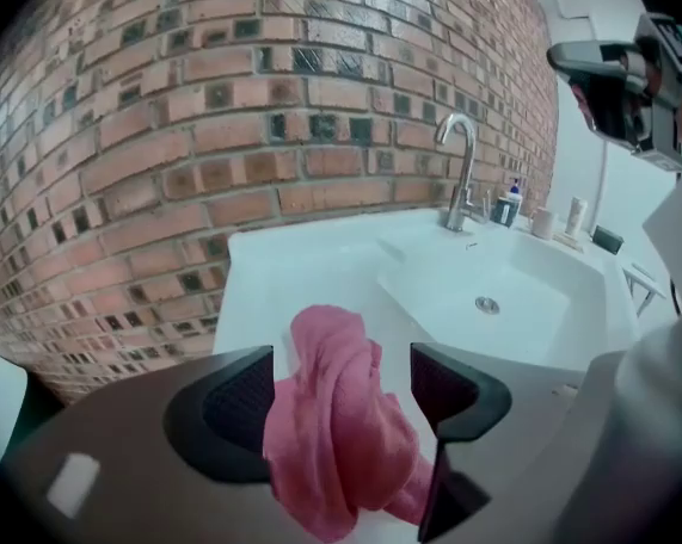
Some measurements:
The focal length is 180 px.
Input: How far away does the basin at 485,300 sit from the point where this was shot (inches)? No need to be exact. Tell me briefly.
Output: The distance between the lens and the basin at 485,300 is 15in.
Input: Please tell me the depth of the chrome faucet at 458,204 as seen from the camera. In inches, please. No need to be exact. Tell me briefly.
Output: From where the picture was taken, the chrome faucet at 458,204 is about 15in away.
Input: Please determine whether the spot at 294,286 is closer to the camera than the spot at 446,179. Answer yes or no.
Output: Yes.
Input: From where this photo was taken, how far away is the spot at 278,192 (inches)? No need to be exact. Tell me briefly.
Output: The estimated depth of the spot at 278,192 from the camera is 12in.
